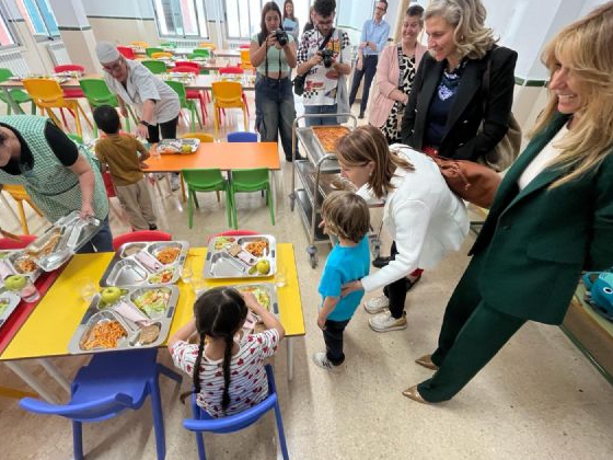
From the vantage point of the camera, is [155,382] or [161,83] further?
[161,83]

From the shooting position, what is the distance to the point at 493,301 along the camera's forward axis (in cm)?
120

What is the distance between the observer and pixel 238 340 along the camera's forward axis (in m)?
1.26

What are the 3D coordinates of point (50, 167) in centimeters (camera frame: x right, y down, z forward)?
(-143, -35, 164)

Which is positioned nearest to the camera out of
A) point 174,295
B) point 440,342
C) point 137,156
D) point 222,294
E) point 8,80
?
point 222,294

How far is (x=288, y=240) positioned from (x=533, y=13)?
10.7ft

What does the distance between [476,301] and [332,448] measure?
1089mm

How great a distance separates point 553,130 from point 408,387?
5.24 feet

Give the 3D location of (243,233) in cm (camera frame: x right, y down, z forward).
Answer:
(-40, 2, 190)

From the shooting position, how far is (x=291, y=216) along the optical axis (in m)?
3.39

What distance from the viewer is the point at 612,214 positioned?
844 mm

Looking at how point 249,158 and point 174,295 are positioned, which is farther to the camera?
point 249,158

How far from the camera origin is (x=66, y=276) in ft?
5.18

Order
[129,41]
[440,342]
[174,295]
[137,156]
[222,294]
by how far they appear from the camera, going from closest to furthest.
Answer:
[222,294] < [174,295] < [440,342] < [137,156] < [129,41]

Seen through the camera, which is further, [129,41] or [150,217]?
[129,41]

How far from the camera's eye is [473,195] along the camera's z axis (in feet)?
4.88

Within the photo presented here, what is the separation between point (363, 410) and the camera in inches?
70.9

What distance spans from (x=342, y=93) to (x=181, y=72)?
11.4 ft

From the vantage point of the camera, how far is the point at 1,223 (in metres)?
3.13

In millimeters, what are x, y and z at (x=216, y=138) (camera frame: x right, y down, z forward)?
(-1585, -1596, 5183)

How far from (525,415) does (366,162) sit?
1.80 metres

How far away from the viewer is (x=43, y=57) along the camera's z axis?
23.7 ft

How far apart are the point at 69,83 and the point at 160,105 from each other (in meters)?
2.85
